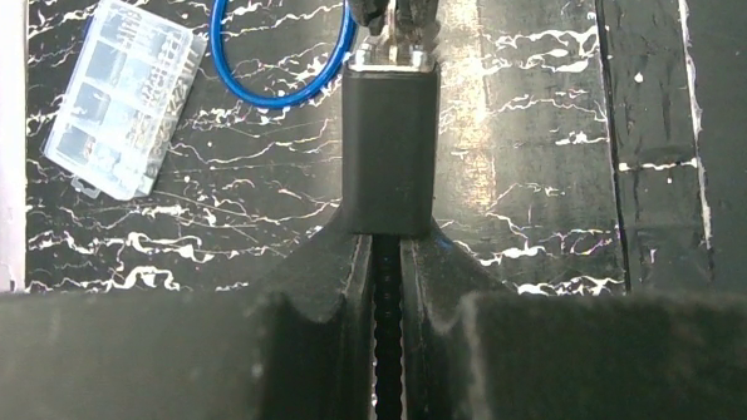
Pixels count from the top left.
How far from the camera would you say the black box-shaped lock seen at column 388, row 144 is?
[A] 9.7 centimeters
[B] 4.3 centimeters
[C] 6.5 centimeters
[A] 9.7 centimeters
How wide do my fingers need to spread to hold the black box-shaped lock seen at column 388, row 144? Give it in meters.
0.017 meters
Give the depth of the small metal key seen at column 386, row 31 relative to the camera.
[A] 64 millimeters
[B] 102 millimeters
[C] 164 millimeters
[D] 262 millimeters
[B] 102 millimeters
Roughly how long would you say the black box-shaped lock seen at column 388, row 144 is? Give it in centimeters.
3.1 centimeters
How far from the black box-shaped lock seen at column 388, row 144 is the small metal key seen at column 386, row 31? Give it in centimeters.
2.1 centimeters
